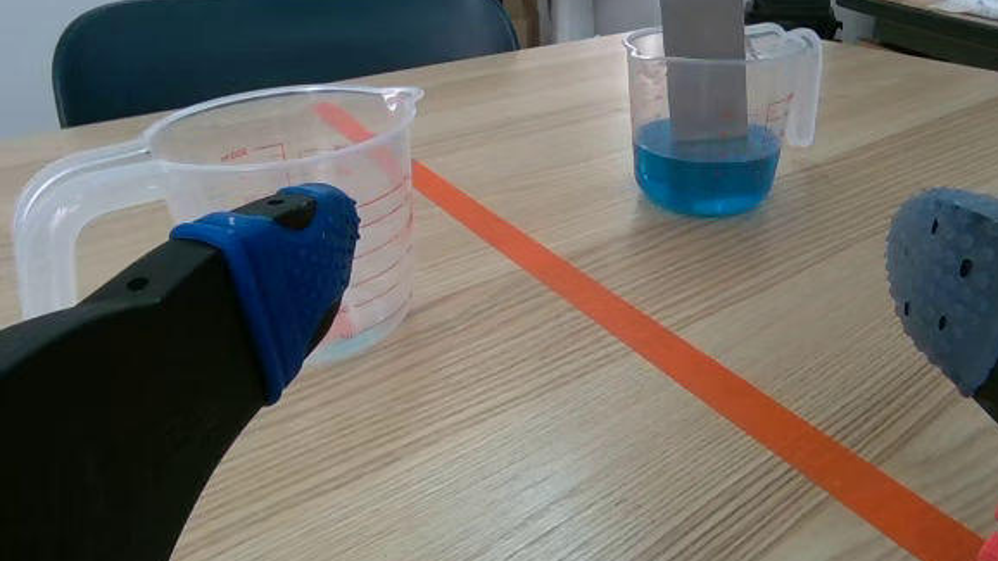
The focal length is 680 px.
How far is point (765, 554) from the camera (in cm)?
17.9
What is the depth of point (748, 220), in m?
0.361
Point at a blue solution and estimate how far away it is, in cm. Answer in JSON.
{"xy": [712, 178], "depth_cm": 34.3}
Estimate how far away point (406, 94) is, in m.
0.267
